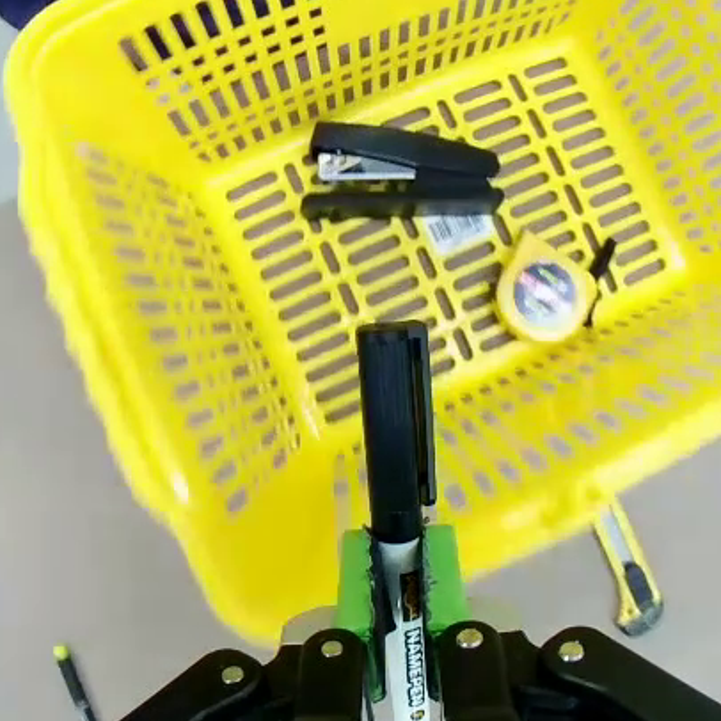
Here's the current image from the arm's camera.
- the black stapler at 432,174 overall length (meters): 0.106
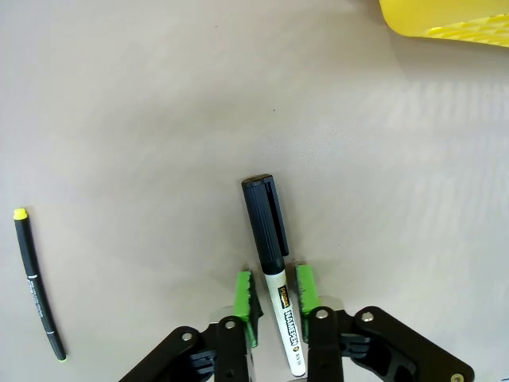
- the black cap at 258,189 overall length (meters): 0.052
